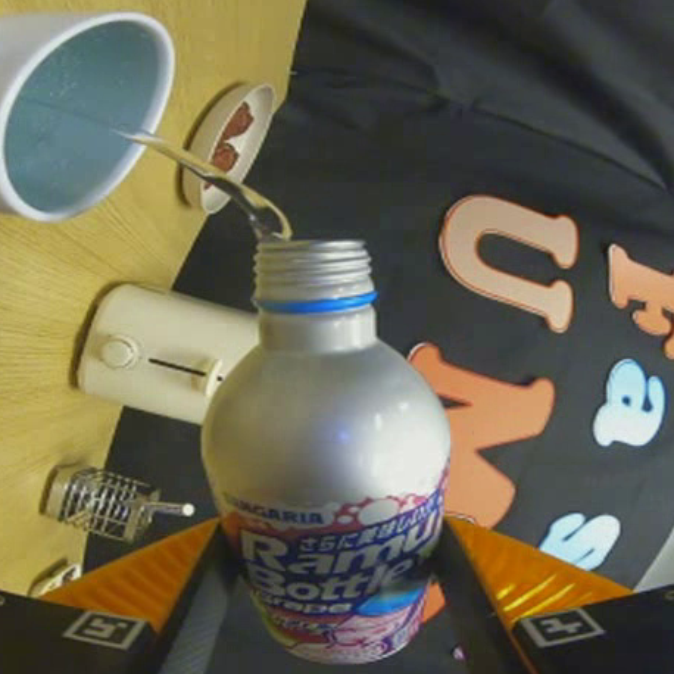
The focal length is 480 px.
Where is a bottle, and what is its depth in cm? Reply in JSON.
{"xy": [325, 418], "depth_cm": 10.3}
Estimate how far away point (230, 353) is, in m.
0.414
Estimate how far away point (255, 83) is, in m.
0.468
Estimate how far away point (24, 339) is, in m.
0.294
